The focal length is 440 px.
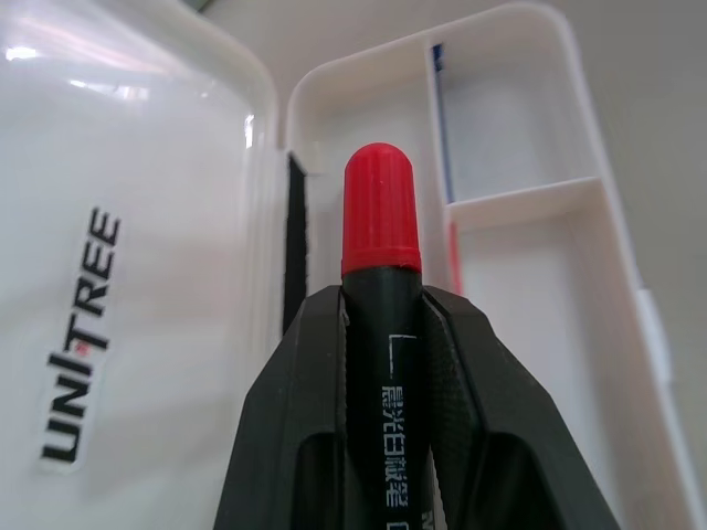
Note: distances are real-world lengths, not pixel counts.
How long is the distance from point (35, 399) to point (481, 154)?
0.447ft

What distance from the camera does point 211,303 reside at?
0.134 m

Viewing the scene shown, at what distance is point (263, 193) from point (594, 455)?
12.7 centimetres

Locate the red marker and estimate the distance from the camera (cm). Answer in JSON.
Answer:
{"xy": [378, 222], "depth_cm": 9.9}

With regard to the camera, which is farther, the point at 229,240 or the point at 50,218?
the point at 229,240

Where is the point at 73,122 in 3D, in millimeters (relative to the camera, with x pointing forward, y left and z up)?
(113, 73, 38)

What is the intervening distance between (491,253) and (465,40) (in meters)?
0.084

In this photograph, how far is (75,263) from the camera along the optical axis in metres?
0.106

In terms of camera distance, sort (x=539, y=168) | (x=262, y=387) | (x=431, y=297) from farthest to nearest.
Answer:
(x=539, y=168)
(x=431, y=297)
(x=262, y=387)

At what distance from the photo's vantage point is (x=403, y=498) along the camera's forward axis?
7.6 centimetres

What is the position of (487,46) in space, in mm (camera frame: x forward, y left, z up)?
(154, -48, 78)

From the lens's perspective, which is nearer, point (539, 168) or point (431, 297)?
point (431, 297)

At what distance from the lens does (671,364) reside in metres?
0.102

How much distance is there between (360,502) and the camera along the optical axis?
0.077 metres

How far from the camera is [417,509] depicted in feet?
0.251

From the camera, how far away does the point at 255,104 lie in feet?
0.554

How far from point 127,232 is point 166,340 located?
0.103 ft

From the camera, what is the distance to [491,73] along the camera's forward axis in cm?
15.1
